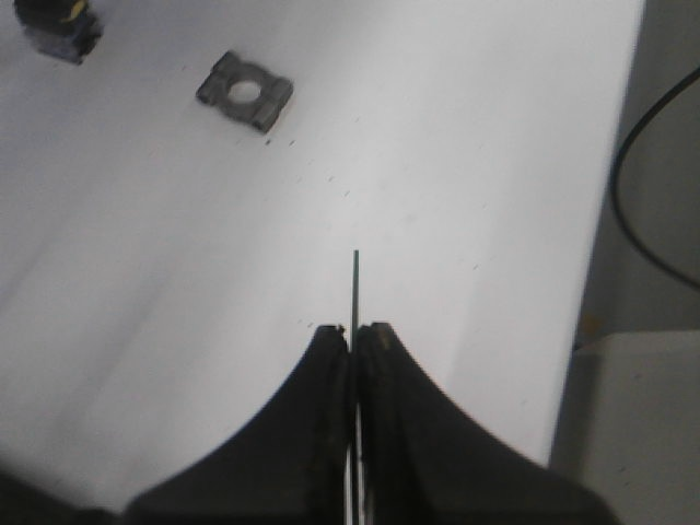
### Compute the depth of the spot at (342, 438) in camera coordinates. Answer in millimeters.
About 95 millimeters from the camera.

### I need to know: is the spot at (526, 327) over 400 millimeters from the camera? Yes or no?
No.

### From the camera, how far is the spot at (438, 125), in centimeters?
The depth is 36.1 centimeters.

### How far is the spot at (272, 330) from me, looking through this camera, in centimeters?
That's 29.6 centimeters.

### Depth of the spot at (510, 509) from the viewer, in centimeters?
It's roughly 5.4 centimeters from the lens.

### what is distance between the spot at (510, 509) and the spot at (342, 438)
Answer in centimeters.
They're about 4.5 centimeters apart.

